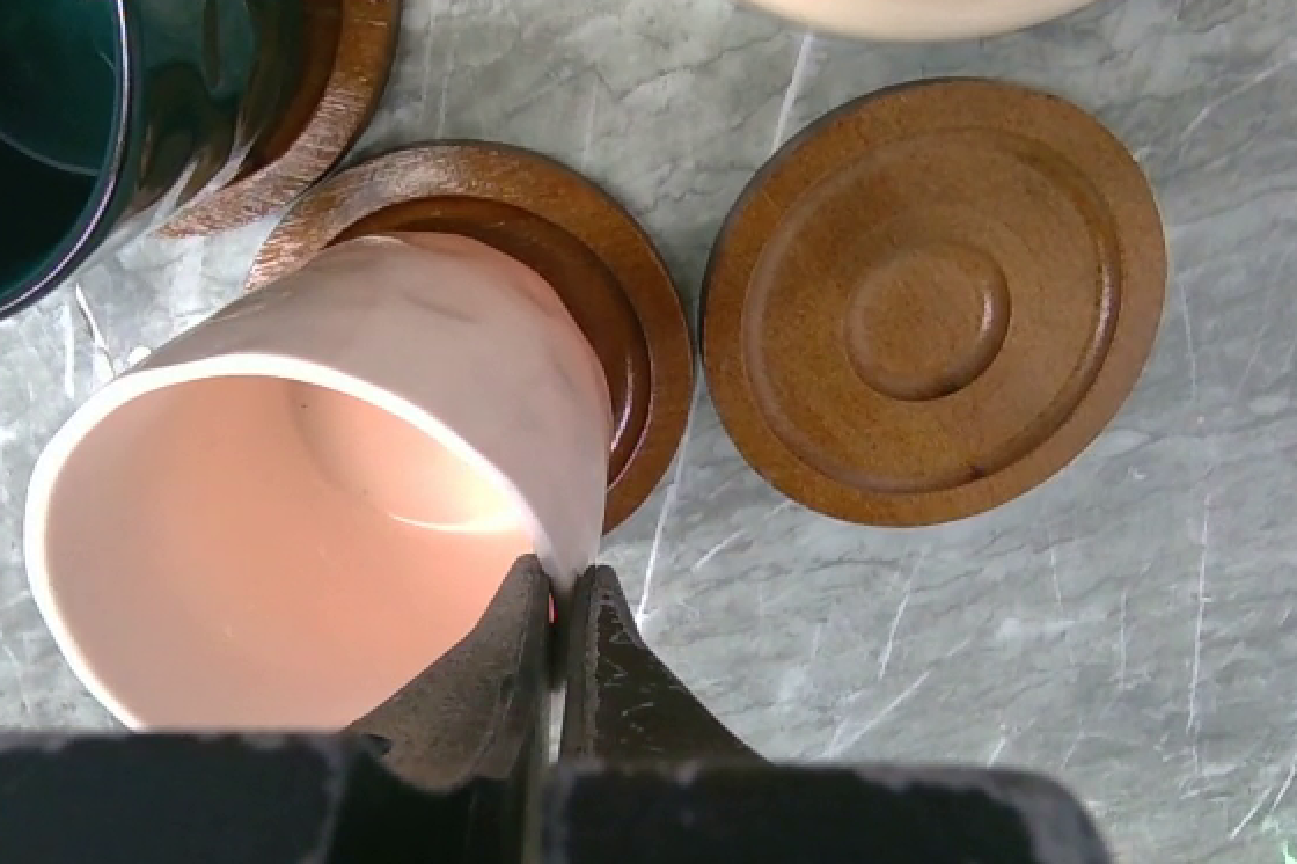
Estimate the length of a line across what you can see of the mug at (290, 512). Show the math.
Physical size ≈ 10.6 cm
Opposite edges: (63, 649), (582, 338)
Apparent size = √((582 - 63)² + (649 - 338)²) = 605 px
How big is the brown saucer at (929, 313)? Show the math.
Physical size ≈ 10.8 cm
Opposite edges: (705, 303), (1161, 303)
Apparent size = 1161 - 705 = 456 px
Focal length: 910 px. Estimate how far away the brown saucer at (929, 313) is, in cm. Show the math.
Depth = focal length × physical size / apparent size = 910 × 10.8 / 456 = 21.6 cm
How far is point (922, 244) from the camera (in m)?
0.210
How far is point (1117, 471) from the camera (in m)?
0.246
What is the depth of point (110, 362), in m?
0.227
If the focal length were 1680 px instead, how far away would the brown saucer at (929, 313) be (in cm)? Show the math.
Depth = focal length × physical size / apparent size = 1680 × 10.8 / 456 = 39.8 cm
